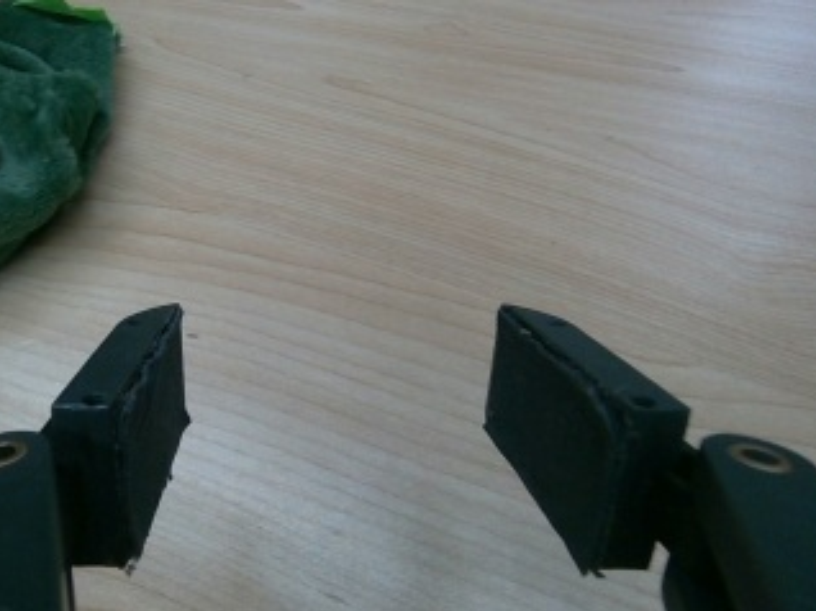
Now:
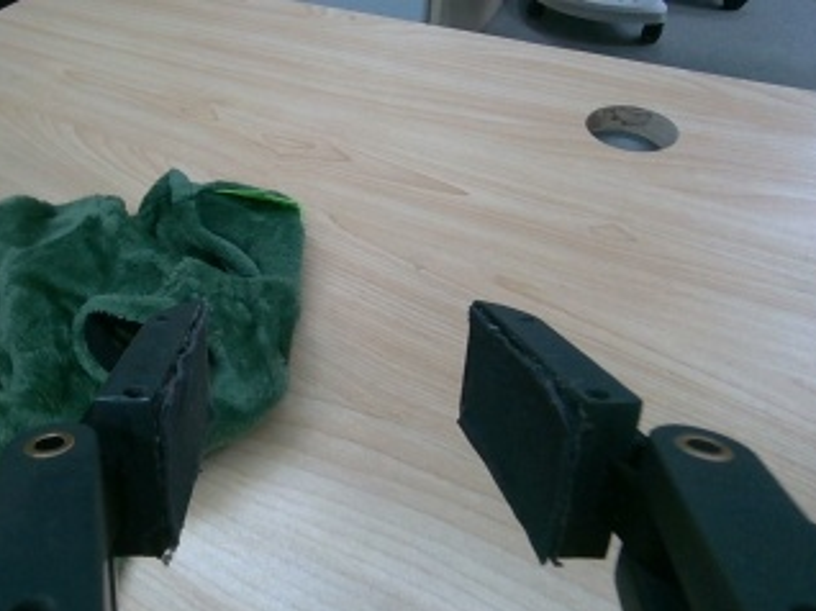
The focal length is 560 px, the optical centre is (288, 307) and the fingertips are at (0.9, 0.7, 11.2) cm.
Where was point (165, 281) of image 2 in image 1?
out of view
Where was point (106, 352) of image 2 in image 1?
out of view
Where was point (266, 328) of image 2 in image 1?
[47, 110]
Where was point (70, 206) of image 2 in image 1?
out of view
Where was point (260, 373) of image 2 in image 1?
[39, 153]
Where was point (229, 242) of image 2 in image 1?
[21, 48]
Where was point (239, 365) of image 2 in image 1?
[18, 151]
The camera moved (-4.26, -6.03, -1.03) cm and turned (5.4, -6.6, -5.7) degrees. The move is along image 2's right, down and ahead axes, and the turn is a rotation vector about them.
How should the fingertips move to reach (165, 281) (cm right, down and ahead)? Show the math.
Same point in image 1: out of view, so can't triangulate
Estimated depth ≈ 23.9 cm
Right of the camera = (x - centre x) · depth / focal length = (165 - 288) · 23.9 / 560 = -5.2 cm
Down from the camera = (y - centre y) · depth / focal length = (281 - 307) · 23.9 / 560 = -1.1 cm
Offset = (right, down, depth) - fingertips = (-5.2, -1.1, 23.9) - (0.9, 0.7, 11.2) = (-6.1, -1.8, 12.7) cm
Would the fingertips close on that exact spot? no
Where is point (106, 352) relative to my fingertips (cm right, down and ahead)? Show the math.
Same point in image 1: out of view, so can't triangulate
Estimated depth ≈ 21.5 cm
Right of the camera = (x - centre x) · depth / focal length = (106 - 288) · 21.5 / 560 = -7.0 cm
Down from the camera = (y - centre y) · depth / focal length = (352 - 307) · 21.5 / 560 = 1.7 cm
Offset = (right, down, depth) - fingertips = (-7.0, 1.7, 21.5) - (0.9, 0.7, 11.2) = (-7.9, 1.0, 10.3) cm
Would the fingertips close on that exact spot? no
